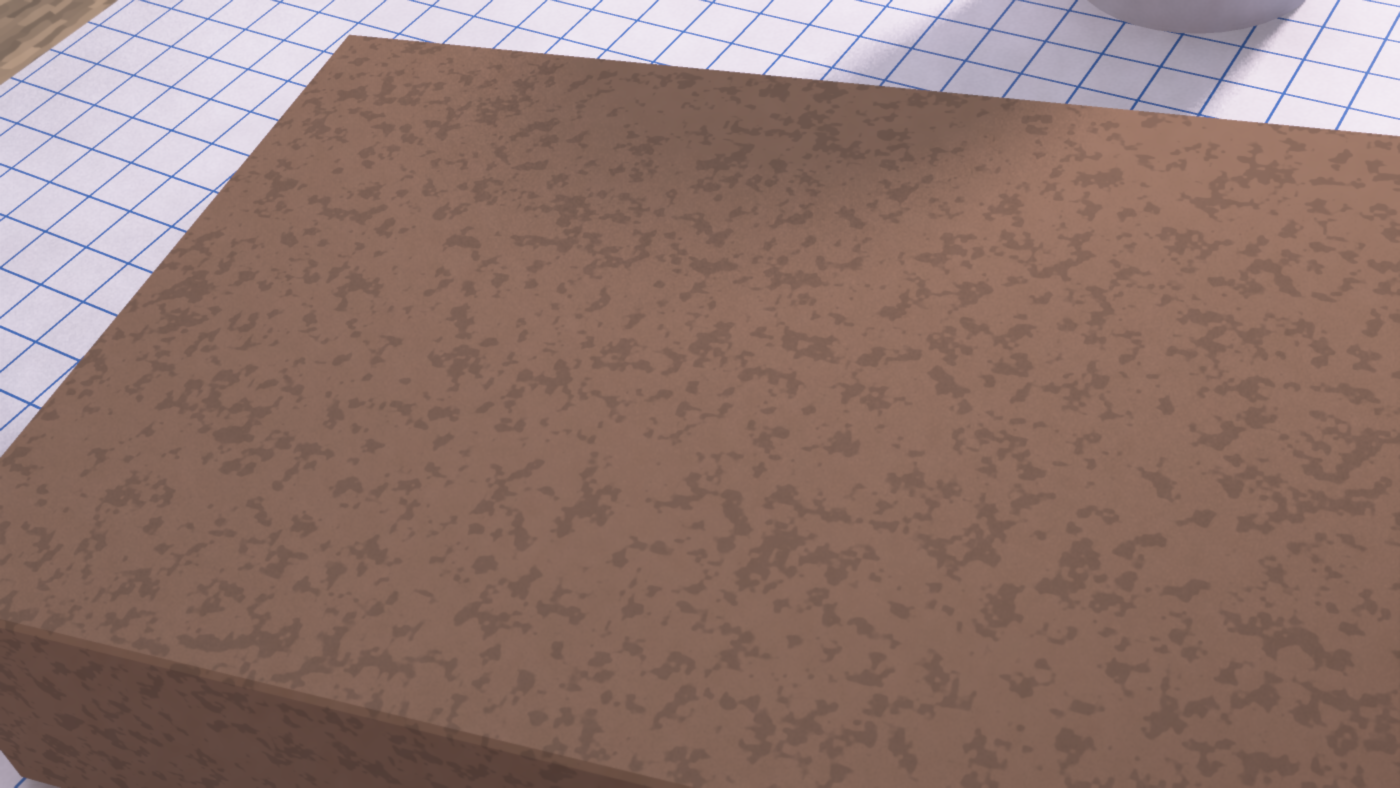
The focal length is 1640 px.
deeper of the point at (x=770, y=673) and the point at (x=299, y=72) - the point at (x=299, y=72)
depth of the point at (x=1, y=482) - 0.230 metres
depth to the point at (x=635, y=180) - 0.261 metres
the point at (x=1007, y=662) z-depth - 0.189 metres
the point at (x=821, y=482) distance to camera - 0.212 metres
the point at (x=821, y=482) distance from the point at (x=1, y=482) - 0.115 metres
